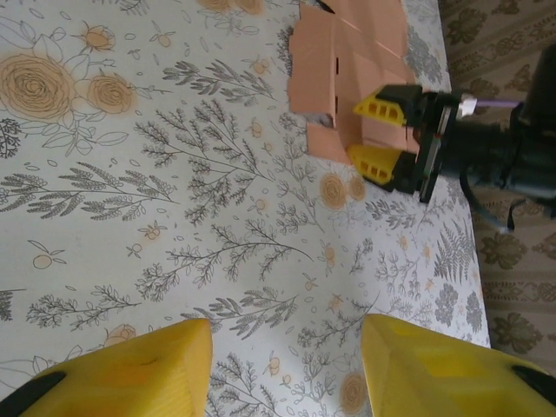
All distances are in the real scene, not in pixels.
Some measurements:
1. How distant is the spot at [153, 87] from the spot at [274, 320]? Reply in plain English.
Estimated: 20.7 cm.
2. Is the spot at [143, 89] in excess of 10 cm from the lens? True or false?
True.
3. I'm trying to tell which is farther from the camera, the spot at [274, 320] or the spot at [153, 87]. Reply in plain English.
The spot at [274, 320] sits farther back.
4. Compute the depth of the spot at [210, 79] in camera coordinates. Reply in plain English.
Somewhere near 28.0 cm.
5. What's the camera depth reading for the spot at [274, 218]? Reply in plain English.
Its depth is about 30.3 cm.
6. Find the depth of the spot at [370, 302]. Reply in plain English.
37.0 cm or so.
